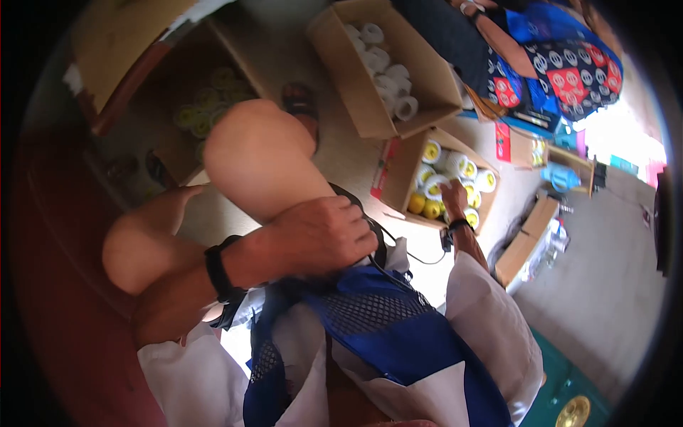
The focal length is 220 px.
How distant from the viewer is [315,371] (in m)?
0.153

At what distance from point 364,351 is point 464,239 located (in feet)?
1.340

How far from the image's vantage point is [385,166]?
2.313ft

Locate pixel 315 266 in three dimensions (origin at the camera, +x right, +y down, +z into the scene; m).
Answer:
(-0.025, 0.049, 0.231)

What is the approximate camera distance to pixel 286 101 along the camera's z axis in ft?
1.968

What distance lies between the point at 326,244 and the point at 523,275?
1.518m

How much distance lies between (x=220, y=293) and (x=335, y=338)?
0.144m

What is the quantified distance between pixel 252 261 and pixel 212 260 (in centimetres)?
5.4

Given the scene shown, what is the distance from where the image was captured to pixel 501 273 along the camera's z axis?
1.070m

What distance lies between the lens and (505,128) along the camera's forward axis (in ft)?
2.621

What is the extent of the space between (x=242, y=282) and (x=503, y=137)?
1254mm

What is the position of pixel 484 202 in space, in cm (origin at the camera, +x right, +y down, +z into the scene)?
(56.8, -7.1, 71.9)

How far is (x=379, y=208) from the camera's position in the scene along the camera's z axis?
2.647 feet

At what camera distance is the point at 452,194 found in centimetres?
55.7

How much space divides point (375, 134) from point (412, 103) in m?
0.224

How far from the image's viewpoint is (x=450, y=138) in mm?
550

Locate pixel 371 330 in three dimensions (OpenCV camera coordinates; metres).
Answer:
(0.032, 0.111, 0.199)

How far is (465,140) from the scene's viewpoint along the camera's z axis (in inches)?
36.26
